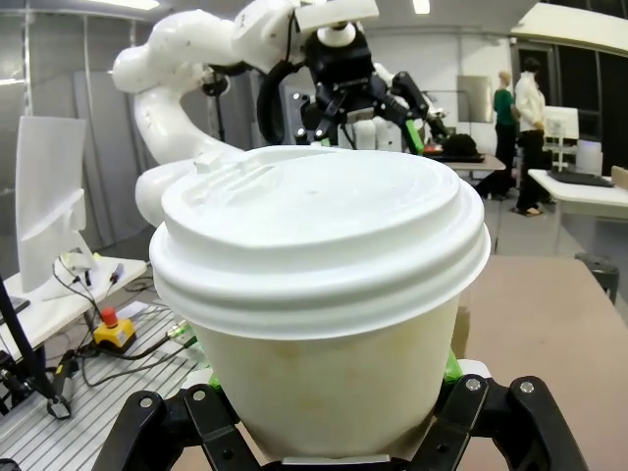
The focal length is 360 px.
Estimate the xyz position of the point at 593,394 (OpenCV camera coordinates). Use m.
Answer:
(0.339, 0.184, 0.310)

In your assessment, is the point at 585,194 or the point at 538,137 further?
the point at 538,137

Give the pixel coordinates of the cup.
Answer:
(319,295)

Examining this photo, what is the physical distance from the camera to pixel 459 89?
5.549 metres

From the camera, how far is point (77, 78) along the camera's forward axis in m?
2.511

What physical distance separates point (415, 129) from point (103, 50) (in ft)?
12.112

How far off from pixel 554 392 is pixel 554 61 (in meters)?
6.728

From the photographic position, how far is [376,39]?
573.1 cm

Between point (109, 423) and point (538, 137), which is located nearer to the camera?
point (109, 423)

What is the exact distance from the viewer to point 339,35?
0.312 m

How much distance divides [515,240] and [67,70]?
14.712 ft

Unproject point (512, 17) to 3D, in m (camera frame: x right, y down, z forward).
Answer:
(2.865, -3.280, 3.856)

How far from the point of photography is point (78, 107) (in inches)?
103.16

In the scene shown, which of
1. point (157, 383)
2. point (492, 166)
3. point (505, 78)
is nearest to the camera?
point (157, 383)

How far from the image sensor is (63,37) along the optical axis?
7.243ft

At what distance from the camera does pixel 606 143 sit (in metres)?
4.719

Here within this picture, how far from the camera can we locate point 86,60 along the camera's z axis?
255.4 centimetres

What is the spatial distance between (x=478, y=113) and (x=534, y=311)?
6.156m
